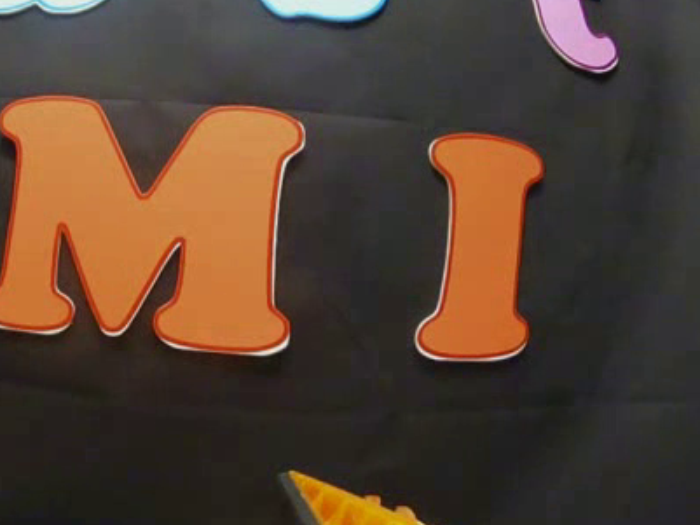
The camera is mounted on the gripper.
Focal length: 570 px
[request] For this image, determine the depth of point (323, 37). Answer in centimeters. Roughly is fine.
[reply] 72 cm
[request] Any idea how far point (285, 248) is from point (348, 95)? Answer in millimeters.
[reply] 245 mm
